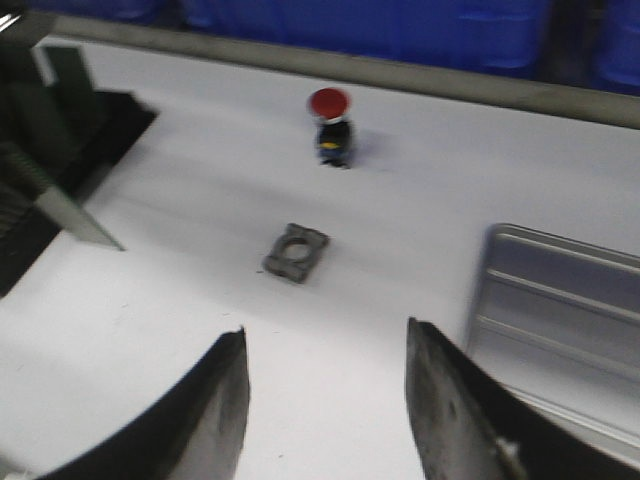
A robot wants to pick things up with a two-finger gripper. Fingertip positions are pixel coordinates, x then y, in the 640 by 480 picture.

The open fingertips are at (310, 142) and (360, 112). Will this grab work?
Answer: Yes

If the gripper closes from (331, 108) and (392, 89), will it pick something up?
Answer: No

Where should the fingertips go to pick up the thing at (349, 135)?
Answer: [[302, 129], [362, 119]]

